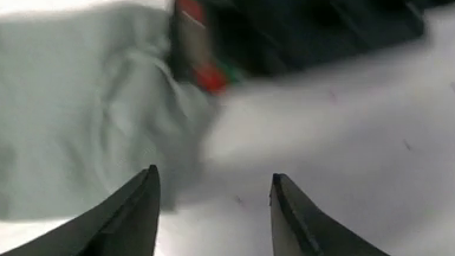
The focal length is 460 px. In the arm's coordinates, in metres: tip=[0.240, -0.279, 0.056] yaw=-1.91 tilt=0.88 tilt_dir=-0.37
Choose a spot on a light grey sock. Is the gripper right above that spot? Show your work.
Light grey sock: pixel (18, 117)
Where the gripper would land: (216, 169)
Error right in the image ~ -0.084 m
Error up in the image ~ 0.020 m
Image right, in the arm's axes = (cos(yaw), sin(yaw)) = (cos(-1.91), sin(-1.91)) = (-0.333, -0.943)
Image up, in the arm's axes = (-sin(yaw), cos(yaw)) = (0.943, -0.333)
Move = error right * image right + error up * image up = -0.084 * (-0.333, -0.943) + 0.020 * (0.943, -0.333) = (0.047, 0.073) m
New position = tip + move = (0.240, -0.279) + (0.047, 0.073) = (0.287, -0.206) m
Length of the move = sqrt(0.047**2 + 0.073**2) = 0.087 m
Lined up (within 0.02 m)? 0.087 >= 0.02, so no
